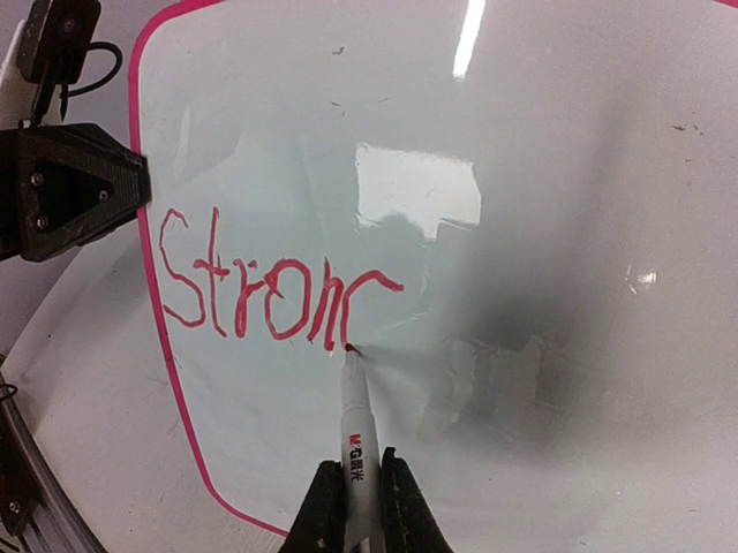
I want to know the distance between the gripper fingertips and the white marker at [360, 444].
0.3in
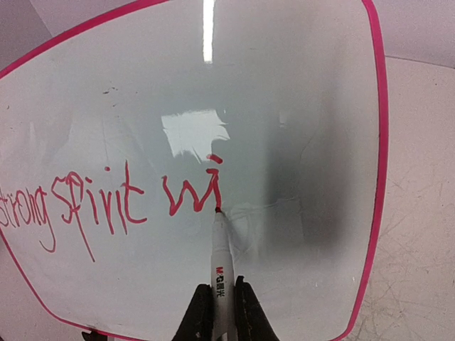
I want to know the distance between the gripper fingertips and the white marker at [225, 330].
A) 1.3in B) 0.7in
A
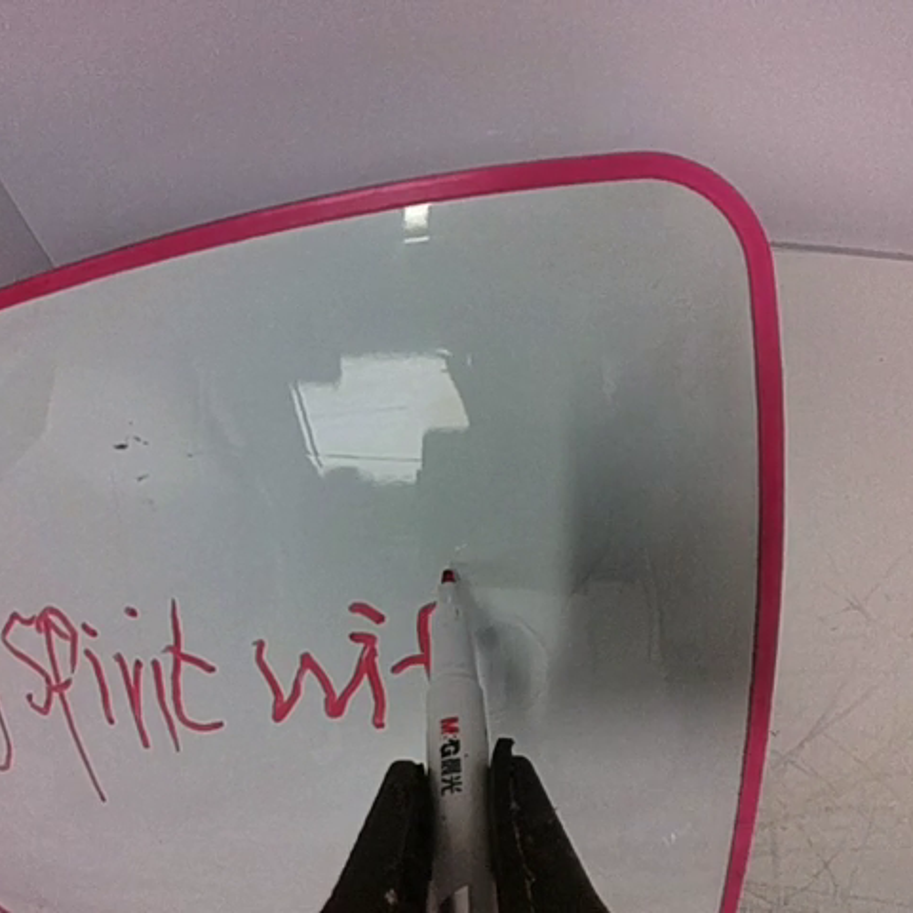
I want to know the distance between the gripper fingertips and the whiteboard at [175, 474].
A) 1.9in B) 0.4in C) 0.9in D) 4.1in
D
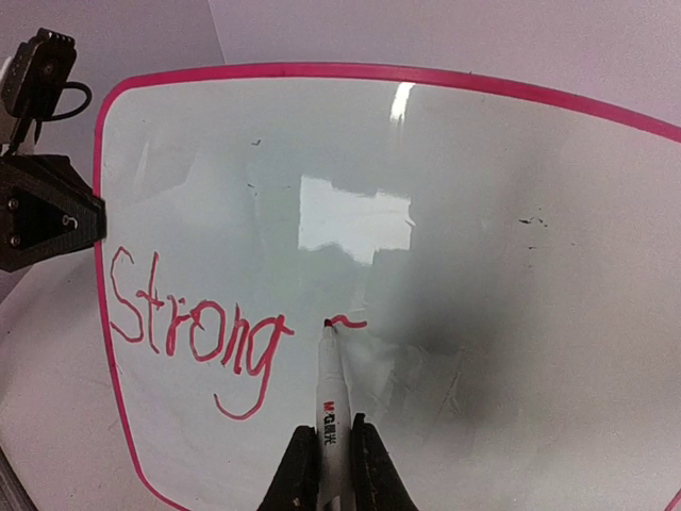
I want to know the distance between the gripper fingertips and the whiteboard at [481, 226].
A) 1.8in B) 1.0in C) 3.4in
C
